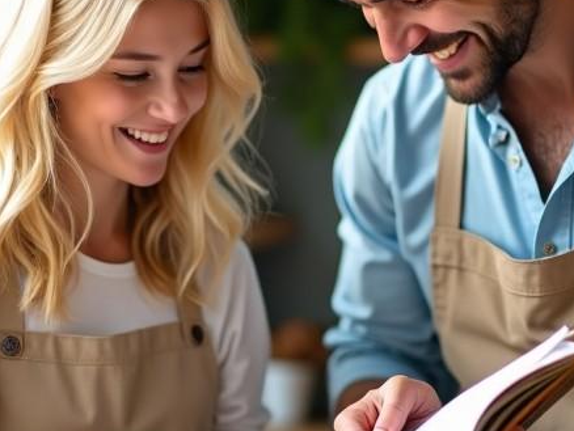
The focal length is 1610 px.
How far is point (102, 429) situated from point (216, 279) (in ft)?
0.82

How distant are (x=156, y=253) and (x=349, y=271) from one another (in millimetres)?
298

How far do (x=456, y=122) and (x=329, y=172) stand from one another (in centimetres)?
174

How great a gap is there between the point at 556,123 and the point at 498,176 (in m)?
0.10

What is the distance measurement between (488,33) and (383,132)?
1.03 ft

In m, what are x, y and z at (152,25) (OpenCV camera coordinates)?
(-0.15, -0.22, 1.84)

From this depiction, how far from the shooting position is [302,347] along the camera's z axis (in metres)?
3.49

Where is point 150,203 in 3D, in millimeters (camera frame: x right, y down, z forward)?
(-170, -15, 2005)

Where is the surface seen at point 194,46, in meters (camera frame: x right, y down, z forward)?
(-0.11, -0.20, 1.87)

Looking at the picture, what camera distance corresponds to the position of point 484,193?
201cm

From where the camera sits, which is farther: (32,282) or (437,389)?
(437,389)

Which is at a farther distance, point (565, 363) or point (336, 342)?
point (336, 342)

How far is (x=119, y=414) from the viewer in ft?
6.13

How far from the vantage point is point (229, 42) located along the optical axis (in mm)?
1899

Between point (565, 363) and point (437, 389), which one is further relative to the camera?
point (437, 389)

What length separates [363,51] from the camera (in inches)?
133

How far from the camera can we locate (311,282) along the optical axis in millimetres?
3807

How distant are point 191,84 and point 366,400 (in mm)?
435

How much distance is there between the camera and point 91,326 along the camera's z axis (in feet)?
6.21

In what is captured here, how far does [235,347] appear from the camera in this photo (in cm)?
201

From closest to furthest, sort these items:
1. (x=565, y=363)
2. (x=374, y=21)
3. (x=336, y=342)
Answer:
(x=565, y=363)
(x=374, y=21)
(x=336, y=342)

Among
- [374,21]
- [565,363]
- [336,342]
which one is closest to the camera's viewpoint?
[565,363]

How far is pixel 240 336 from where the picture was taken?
6.60 ft
